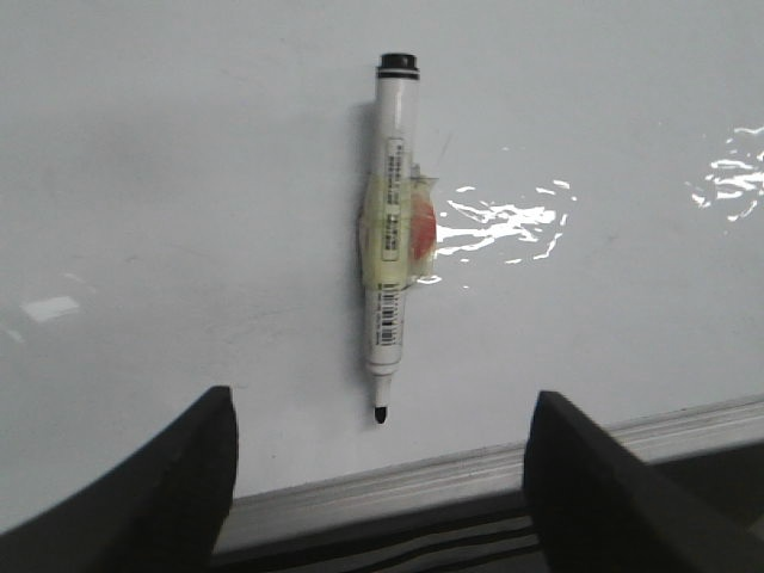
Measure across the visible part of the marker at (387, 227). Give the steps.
True size ≈ 13.5 cm
Edges: (376, 419), (398, 54)
Size in the image = sqrt((398 - 376)^2 + (419 - 54)^2) = 366 px
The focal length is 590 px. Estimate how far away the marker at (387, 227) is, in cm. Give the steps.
Distance = focal length * true size / size in the image = 590 * 13.5 / 366 = 21.8 cm
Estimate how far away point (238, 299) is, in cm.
23.4
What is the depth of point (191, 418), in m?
0.097
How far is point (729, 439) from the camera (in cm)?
25.7
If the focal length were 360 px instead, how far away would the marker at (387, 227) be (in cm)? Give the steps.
Distance = focal length * true size / size in the image = 360 * 13.5 / 366 = 13.3 cm
